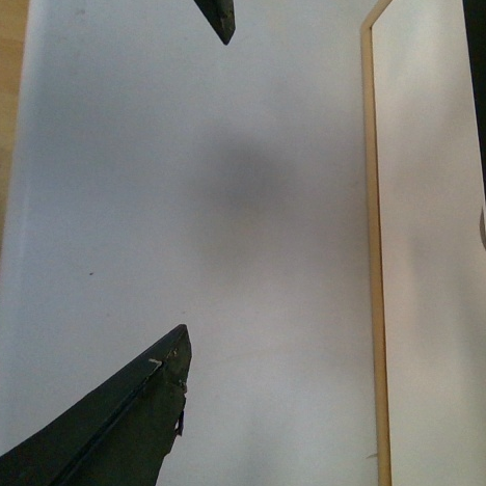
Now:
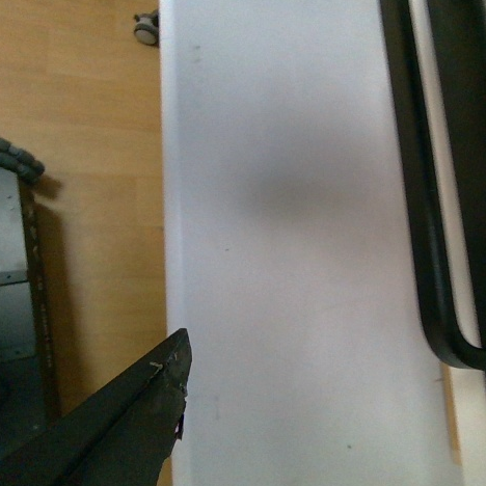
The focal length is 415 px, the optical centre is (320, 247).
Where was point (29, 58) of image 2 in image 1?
out of view
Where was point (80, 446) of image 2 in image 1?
on the gripper
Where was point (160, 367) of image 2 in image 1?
on the gripper
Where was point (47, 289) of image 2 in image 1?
out of view
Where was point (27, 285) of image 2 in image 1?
out of view
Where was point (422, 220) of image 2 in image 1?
moved
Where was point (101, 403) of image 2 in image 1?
on the gripper
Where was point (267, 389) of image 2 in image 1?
hidden
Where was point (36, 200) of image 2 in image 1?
out of view
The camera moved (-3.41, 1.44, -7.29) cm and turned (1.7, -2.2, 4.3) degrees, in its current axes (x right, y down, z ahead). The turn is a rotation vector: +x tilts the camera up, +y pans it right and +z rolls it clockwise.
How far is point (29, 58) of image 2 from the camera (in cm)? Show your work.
Same point in image 1: out of view, so can't triangulate
Depth by eye ≈ 96.9 cm
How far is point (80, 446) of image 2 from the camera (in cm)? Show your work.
Same point in image 1: it moves with the camera, so can't triangulate
Depth by eye ≈ 6.5 cm
